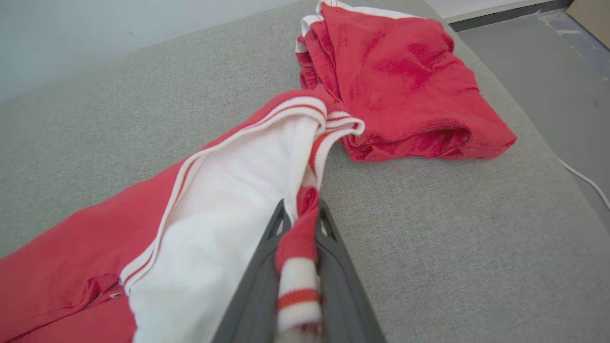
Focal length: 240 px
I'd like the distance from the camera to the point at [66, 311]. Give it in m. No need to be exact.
Maybe 0.17 m.

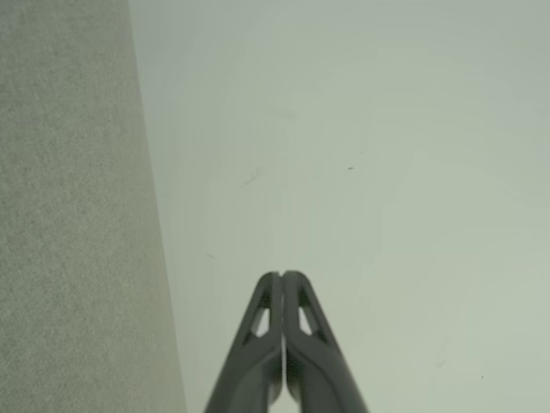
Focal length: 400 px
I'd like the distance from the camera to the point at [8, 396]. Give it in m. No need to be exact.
Maybe 0.15 m.

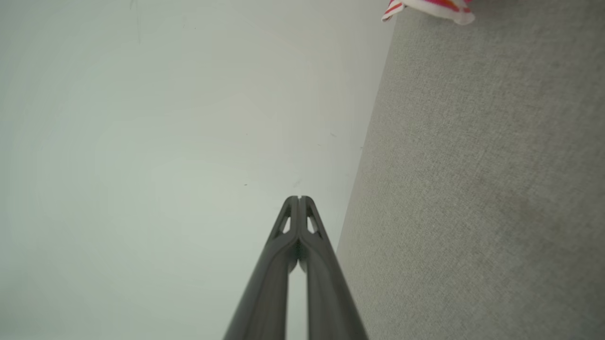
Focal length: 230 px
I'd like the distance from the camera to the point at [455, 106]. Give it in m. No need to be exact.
Maybe 0.17 m.

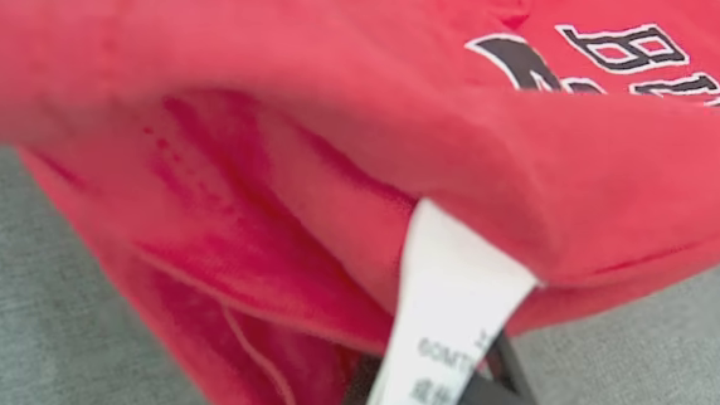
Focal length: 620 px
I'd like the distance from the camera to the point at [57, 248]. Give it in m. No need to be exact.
Maybe 0.15 m.

